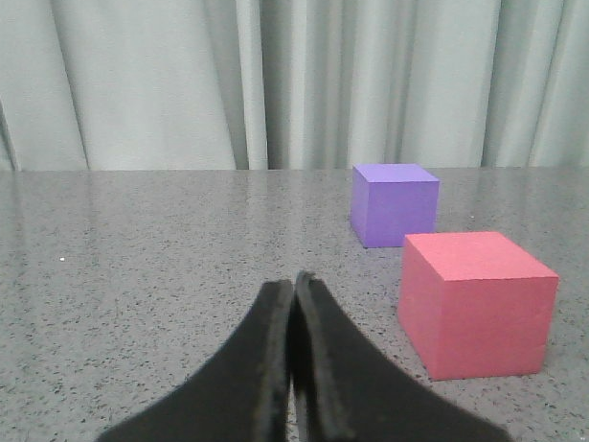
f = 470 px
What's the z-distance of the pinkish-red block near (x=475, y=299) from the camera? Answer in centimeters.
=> 23.6 centimeters.
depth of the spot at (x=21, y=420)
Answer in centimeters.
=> 22.3 centimeters.
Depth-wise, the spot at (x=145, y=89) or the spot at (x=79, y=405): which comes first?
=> The spot at (x=79, y=405).
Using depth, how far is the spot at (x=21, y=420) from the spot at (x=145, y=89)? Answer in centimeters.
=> 47.3 centimeters.
